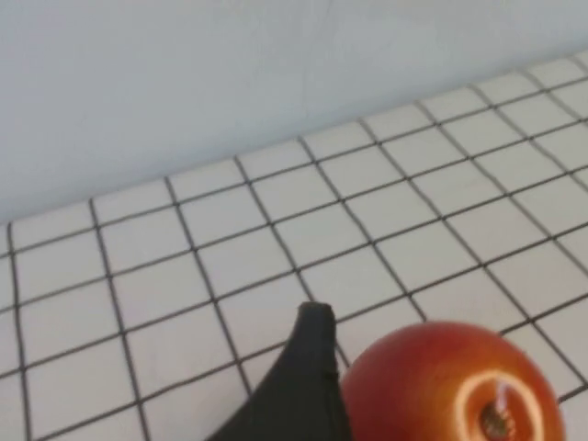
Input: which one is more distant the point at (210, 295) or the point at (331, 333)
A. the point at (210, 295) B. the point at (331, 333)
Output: A
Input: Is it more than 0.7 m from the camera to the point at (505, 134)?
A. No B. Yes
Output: A
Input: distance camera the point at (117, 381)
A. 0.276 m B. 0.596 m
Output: A
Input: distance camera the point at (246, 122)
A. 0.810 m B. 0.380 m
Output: B
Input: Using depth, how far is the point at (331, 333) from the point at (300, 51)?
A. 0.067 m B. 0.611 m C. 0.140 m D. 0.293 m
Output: D
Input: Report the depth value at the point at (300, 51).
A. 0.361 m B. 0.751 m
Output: A
